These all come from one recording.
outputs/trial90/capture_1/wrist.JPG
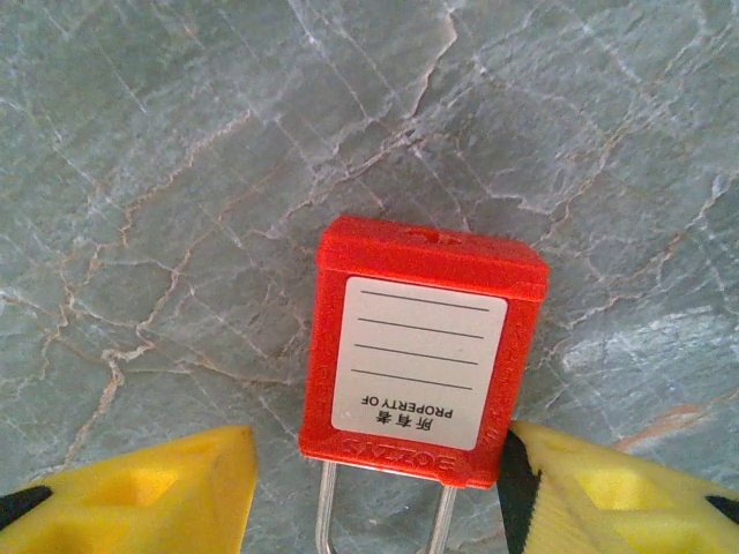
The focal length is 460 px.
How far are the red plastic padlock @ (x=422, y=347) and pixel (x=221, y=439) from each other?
Looks like 4.0 cm.
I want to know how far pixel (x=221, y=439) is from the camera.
8.2 cm from the camera.
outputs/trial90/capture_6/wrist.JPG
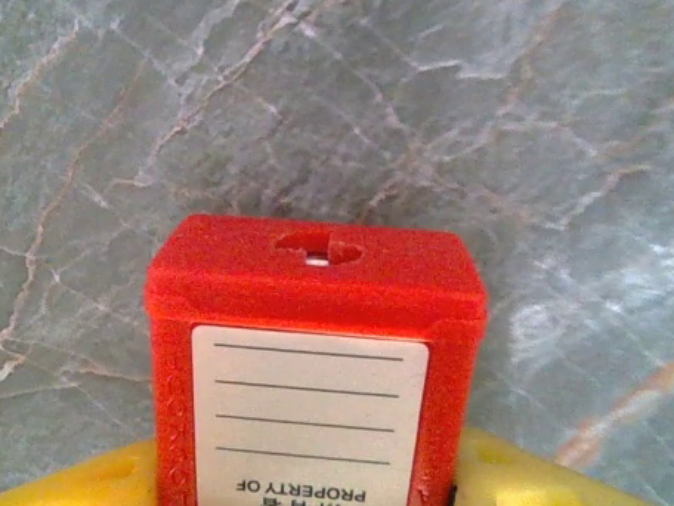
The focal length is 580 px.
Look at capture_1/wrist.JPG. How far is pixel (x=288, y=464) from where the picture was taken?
About 11.4 cm.
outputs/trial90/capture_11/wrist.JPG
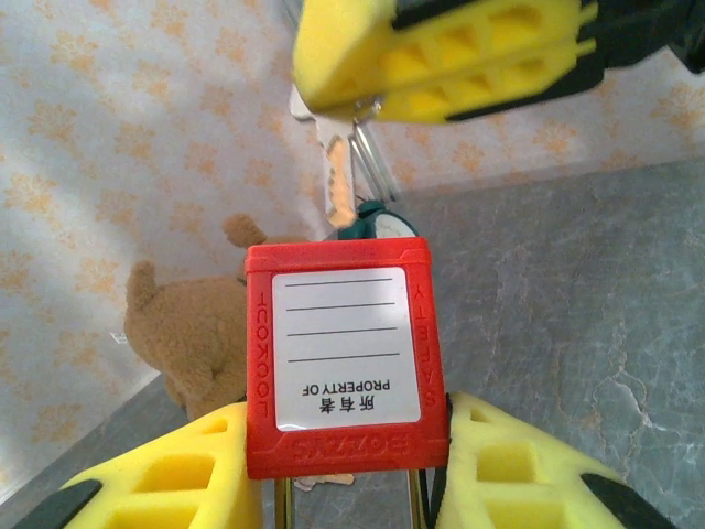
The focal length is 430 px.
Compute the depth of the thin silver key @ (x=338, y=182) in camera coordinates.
10.4 cm.
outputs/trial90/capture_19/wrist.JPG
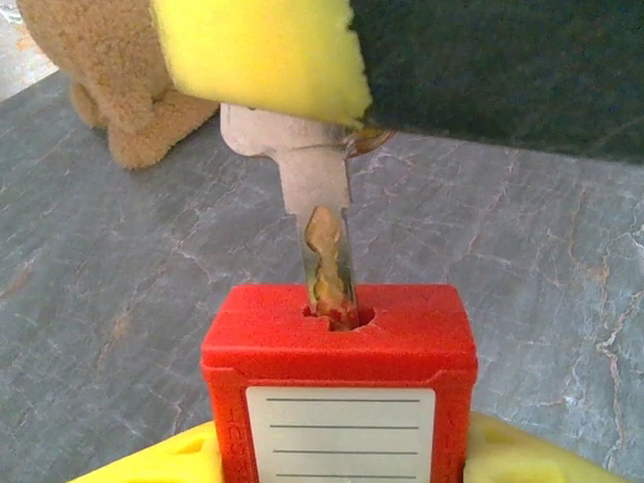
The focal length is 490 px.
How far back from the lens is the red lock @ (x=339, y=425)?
Somewhere near 7.0 cm.
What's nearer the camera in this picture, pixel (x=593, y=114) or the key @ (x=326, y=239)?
The nearer one is pixel (x=593, y=114).
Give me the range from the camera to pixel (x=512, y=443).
7.4 cm from the camera.
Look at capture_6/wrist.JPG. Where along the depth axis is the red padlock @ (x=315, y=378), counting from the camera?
Roughly 7.1 cm from the viewpoint.
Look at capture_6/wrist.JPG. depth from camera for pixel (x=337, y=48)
I'd say 8.4 cm.
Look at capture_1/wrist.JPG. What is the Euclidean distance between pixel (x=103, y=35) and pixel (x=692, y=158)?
Close to 11.5 cm.
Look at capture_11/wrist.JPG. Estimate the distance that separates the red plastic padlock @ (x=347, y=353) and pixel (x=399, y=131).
It comes to 72.7 cm.
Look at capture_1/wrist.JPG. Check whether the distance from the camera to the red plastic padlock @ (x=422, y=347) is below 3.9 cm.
Nope
